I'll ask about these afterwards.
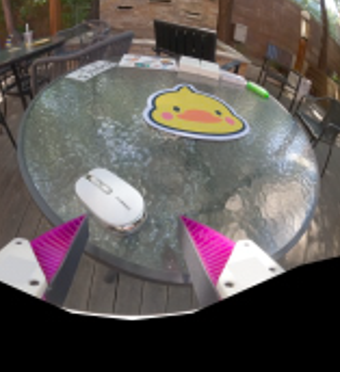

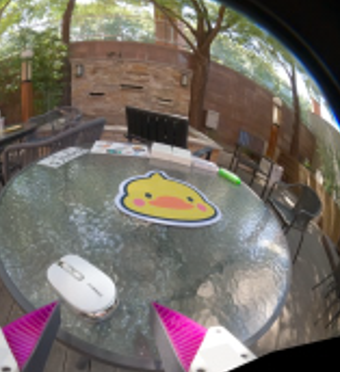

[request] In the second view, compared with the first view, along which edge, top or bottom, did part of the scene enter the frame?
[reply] Top
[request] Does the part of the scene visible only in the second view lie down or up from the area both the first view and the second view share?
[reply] Up
